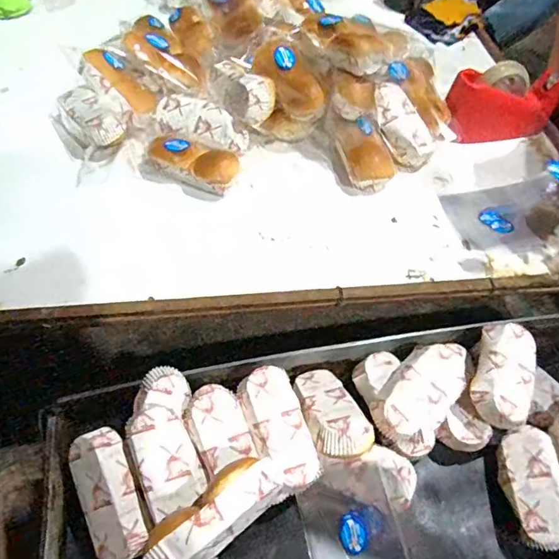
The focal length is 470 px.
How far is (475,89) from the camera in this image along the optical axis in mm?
786

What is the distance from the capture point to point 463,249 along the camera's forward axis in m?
0.679

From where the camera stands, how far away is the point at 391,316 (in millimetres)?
905

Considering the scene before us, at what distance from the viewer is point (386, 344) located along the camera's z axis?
0.654 meters

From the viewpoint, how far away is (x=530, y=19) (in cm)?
113.3

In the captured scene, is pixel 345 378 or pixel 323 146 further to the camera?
pixel 323 146

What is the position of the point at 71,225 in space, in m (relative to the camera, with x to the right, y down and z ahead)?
(-0.287, -0.074, 0.663)

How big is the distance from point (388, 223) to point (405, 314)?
272 millimetres

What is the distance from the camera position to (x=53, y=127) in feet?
2.591

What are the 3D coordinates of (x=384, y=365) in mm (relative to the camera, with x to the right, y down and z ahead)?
(141, 116, 623)

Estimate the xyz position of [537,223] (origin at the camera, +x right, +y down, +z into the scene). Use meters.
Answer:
(0.413, -0.089, 0.736)

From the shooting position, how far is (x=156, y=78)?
0.809 m

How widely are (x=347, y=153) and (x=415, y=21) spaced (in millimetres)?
600

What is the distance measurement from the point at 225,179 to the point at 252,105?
0.391 ft

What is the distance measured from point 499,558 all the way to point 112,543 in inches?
17.48

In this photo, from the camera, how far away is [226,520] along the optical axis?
42.3 cm

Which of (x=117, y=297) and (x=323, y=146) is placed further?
(x=323, y=146)

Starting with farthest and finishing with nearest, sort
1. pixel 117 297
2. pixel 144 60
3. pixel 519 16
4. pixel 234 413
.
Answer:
pixel 519 16
pixel 144 60
pixel 117 297
pixel 234 413

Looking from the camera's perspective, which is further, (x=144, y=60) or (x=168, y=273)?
(x=144, y=60)

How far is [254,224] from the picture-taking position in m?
0.673

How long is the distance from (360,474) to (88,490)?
30.3 cm

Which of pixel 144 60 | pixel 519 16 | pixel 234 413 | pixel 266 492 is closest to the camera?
pixel 266 492

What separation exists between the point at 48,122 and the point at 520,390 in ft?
2.686
